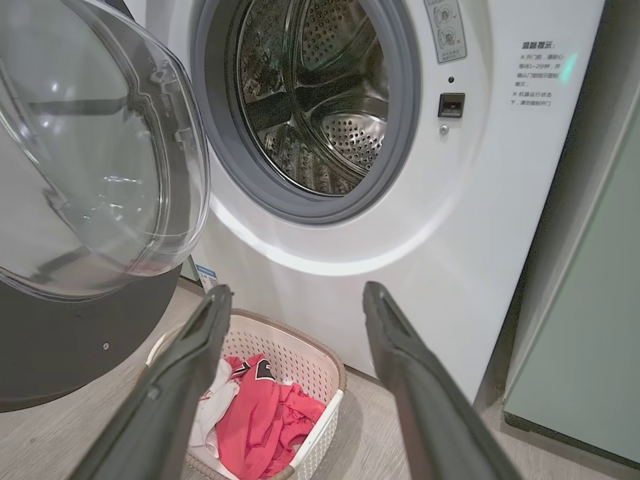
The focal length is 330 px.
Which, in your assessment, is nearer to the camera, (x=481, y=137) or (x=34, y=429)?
(x=481, y=137)

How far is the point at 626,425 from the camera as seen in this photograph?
0.40m

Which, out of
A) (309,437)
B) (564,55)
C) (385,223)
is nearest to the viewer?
(564,55)

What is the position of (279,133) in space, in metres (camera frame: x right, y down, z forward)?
(-0.090, -0.229, 0.704)

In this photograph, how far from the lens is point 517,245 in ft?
1.14

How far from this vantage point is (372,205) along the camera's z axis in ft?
1.44

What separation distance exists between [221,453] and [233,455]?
0.02 metres

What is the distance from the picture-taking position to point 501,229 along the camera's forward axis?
34.7 centimetres

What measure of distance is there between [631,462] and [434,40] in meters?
0.59

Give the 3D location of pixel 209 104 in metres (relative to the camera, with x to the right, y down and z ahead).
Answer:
(-0.168, -0.205, 0.481)

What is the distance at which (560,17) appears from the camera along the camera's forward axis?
243 mm

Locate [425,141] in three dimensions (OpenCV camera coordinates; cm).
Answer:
(11.1, -10.4, 35.8)

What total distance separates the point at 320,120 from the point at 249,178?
29.0 centimetres

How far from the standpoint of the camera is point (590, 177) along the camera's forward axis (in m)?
0.29

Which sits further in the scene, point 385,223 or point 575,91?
point 385,223

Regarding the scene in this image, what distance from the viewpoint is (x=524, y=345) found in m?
0.43

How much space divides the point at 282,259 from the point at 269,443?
279mm

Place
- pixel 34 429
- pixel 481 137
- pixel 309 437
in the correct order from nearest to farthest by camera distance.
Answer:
pixel 481 137
pixel 309 437
pixel 34 429

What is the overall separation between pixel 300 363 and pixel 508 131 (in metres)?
0.45

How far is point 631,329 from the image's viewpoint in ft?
1.11

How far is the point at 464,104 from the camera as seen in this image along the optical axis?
320mm

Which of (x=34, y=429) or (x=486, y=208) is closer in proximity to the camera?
(x=486, y=208)
